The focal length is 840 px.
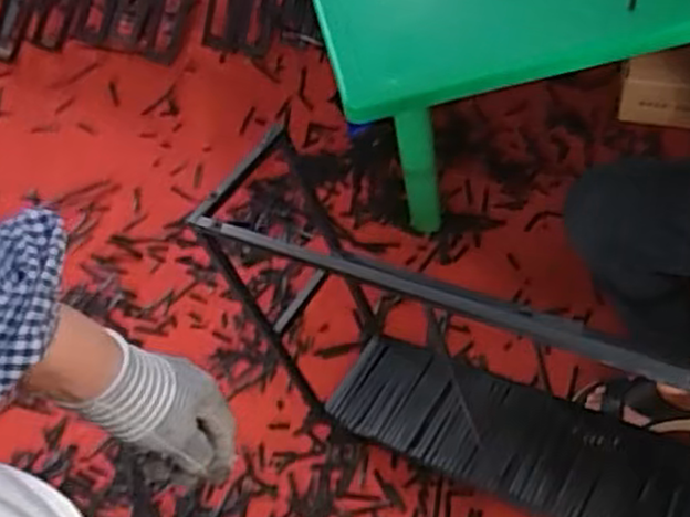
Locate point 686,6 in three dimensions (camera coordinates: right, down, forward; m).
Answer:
(0.484, -0.359, 1.115)

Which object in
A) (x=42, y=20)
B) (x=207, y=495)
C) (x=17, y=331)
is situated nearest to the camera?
(x=17, y=331)

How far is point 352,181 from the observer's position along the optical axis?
5.300ft

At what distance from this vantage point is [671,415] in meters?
1.215

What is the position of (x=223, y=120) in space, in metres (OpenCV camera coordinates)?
(-0.233, -0.279, 1.734)

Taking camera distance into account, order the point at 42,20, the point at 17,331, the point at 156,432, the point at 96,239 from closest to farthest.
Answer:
the point at 17,331
the point at 156,432
the point at 96,239
the point at 42,20

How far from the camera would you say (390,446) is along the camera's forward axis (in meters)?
1.301

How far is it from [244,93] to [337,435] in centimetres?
78.3

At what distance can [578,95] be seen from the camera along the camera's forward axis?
161.2 cm

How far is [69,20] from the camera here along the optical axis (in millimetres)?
1932

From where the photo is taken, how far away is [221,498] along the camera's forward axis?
1338 millimetres

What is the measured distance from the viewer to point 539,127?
5.295 feet

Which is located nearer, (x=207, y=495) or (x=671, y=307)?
(x=671, y=307)

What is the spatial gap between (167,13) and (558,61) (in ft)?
3.496

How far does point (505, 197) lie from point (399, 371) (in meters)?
0.406

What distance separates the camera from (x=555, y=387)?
4.344ft

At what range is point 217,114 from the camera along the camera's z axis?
1749 mm

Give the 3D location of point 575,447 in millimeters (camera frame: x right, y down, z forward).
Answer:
(347, 284, 1225)

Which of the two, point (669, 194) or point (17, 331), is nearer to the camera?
point (17, 331)

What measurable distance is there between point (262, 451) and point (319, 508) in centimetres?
13.0

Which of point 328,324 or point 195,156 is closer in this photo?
point 328,324

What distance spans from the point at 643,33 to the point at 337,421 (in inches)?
29.57

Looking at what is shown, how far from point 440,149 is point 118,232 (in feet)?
2.002
